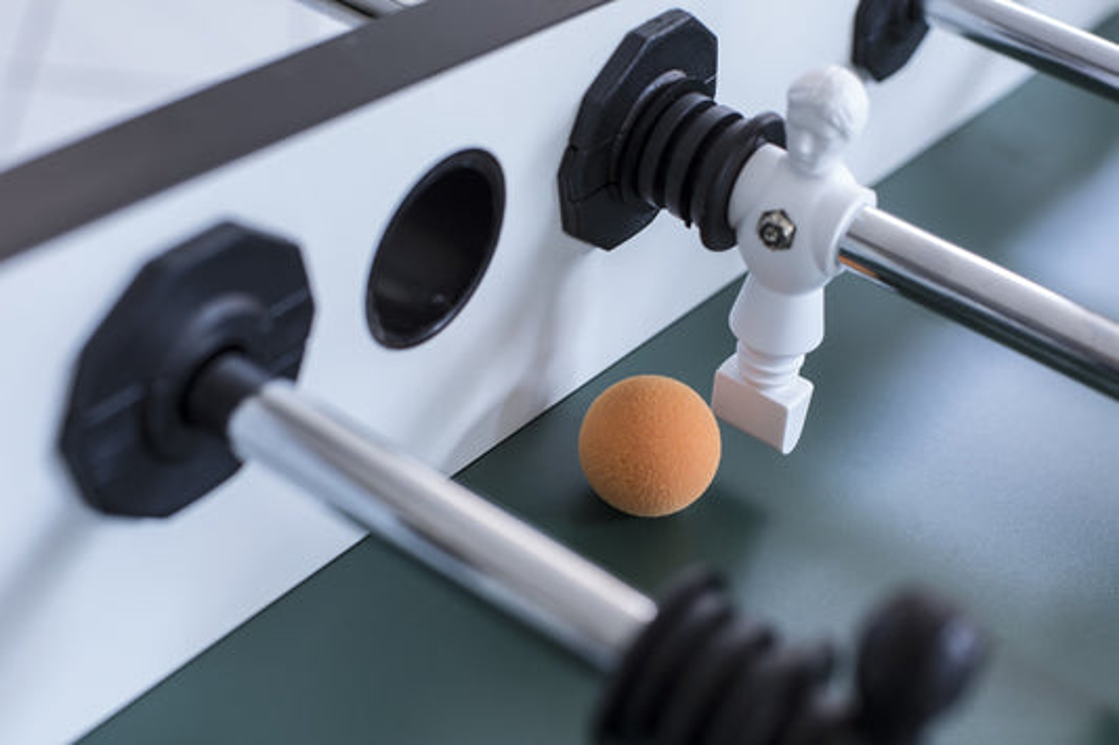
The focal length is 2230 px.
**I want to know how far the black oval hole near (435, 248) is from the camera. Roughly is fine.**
559mm

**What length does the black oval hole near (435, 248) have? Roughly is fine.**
54mm

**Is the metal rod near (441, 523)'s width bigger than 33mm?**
Nope

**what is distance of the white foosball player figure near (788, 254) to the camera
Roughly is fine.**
534mm

